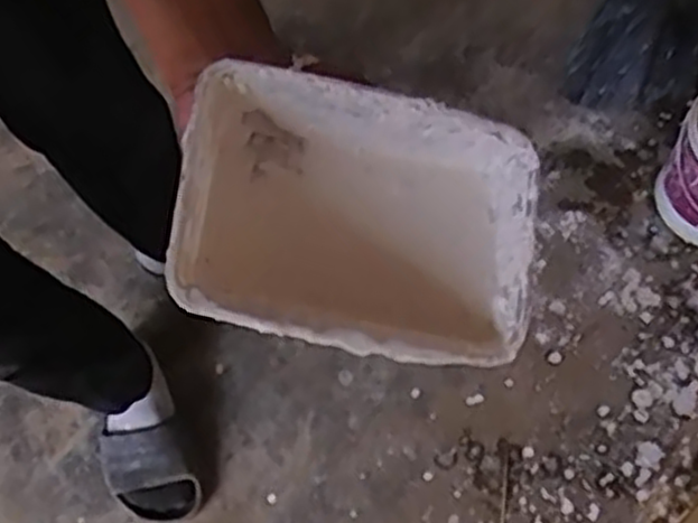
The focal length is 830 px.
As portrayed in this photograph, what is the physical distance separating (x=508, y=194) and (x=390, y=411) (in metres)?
0.720

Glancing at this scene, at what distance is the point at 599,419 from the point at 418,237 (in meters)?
0.750

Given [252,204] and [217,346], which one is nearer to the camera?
[252,204]

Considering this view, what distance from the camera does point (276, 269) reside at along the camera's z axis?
0.423 m

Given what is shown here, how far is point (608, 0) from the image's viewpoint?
120.5cm

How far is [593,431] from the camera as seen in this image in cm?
108.0

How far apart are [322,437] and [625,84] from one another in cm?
69.1

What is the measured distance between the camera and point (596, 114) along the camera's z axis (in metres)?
1.273

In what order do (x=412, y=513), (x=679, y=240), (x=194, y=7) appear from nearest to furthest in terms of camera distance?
(x=194, y=7) → (x=412, y=513) → (x=679, y=240)

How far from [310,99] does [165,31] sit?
90 mm

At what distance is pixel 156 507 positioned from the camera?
1.047 meters

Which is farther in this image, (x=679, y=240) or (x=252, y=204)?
(x=679, y=240)

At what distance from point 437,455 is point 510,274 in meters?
0.707

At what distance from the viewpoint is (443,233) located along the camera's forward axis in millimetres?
436

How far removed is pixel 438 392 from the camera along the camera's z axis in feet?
3.615

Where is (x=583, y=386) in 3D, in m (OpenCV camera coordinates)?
(0.319, 0.171, 1.107)

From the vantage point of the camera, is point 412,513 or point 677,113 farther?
point 677,113

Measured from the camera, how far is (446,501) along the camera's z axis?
1.054m

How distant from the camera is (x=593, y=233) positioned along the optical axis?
119.1cm

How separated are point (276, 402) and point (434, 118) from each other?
768 millimetres

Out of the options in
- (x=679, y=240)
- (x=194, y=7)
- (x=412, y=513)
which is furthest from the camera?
(x=679, y=240)

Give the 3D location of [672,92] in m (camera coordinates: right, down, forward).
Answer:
(0.496, -0.259, 1.231)

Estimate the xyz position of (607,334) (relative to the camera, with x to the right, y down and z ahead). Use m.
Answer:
(0.365, 0.103, 1.142)
